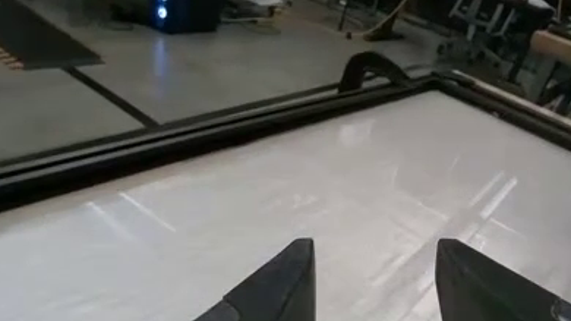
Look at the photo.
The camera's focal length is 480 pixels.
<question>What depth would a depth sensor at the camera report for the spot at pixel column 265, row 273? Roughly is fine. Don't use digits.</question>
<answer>nine centimetres</answer>
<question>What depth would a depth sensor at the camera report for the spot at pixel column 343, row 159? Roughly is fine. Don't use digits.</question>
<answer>forty-seven centimetres</answer>
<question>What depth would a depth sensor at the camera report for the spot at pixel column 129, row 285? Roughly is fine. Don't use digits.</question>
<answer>twenty-eight centimetres</answer>
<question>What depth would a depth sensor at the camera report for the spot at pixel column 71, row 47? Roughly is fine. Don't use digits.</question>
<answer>two hundred eighty-one centimetres</answer>
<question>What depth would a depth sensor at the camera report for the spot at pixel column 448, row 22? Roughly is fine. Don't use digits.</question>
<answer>four hundred eighty centimetres</answer>
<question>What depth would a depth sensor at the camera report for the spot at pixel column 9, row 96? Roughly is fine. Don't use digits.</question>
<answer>two hundred nineteen centimetres</answer>
